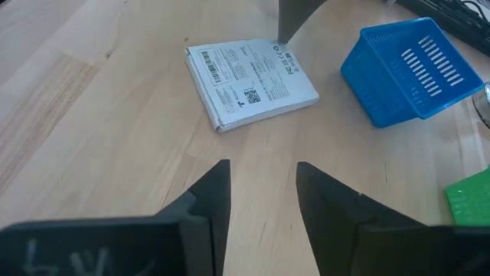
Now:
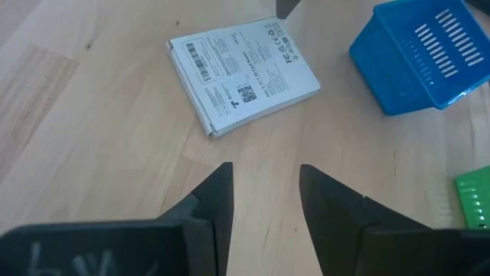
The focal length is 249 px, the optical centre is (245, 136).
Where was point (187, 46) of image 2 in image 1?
[202, 53]
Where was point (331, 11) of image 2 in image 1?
[327, 33]
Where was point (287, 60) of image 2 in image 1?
[289, 72]
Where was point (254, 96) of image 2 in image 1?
[258, 99]
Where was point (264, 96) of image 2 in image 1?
[267, 100]
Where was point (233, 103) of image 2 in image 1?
[239, 103]
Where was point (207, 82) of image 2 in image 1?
[217, 84]
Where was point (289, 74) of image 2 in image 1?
[290, 82]
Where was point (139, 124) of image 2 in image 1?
[154, 118]
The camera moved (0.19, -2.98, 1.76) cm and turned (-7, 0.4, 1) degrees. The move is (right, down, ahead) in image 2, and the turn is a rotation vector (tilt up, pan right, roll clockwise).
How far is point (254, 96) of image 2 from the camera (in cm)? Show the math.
Same point in image 1: (258, 99)
Lens distortion: small
Corrected for the turn = (258, 99) rotated by (7, -0.4, -1) degrees = (256, 67)
Shift in y = 67 - 96 = -29 px
Pixels from centre = 67 - 136 = -69 px
Depth = (focal length × move down - pixels from centre × move ahead) / shift = (249 × (-2.98) - (-69) × 1.76) / (-29) = (-742.02 - (-121.44)) / (-29) = -620.58 / (-29) = 21.4 cm
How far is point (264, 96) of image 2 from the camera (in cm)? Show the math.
Same point in image 1: (267, 100)
Lens distortion: small
Corrected for the turn = (267, 100) rotated by (7, -0.4, -1) degrees = (265, 68)
Shift in y = 68 - 96 = -28 px
Pixels from centre = 68 - 136 = -68 px
Depth = (focal length × move down - pixels from centre × move ahead) / shift = (249 × (-2.98) - (-68) × 1.76) / (-28) = (-742.02 - (-119.68)) / (-28) = -622.34 / (-28) = 22.2 cm
